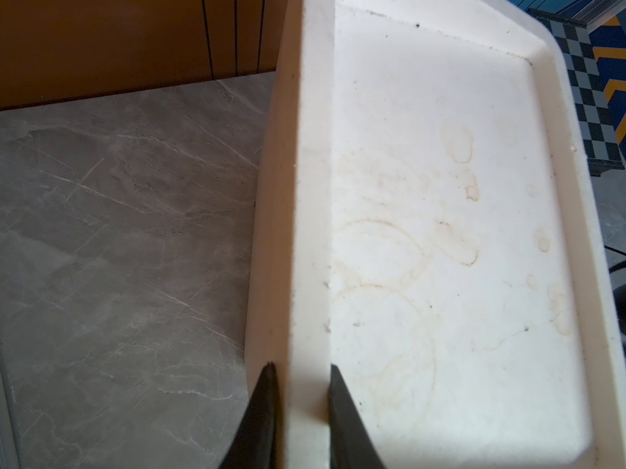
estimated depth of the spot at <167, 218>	34 cm
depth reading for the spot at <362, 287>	12 cm
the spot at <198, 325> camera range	33 cm
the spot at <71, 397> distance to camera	28 cm
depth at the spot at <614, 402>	14 cm
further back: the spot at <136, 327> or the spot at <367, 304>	the spot at <136, 327>
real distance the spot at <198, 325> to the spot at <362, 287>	27 cm
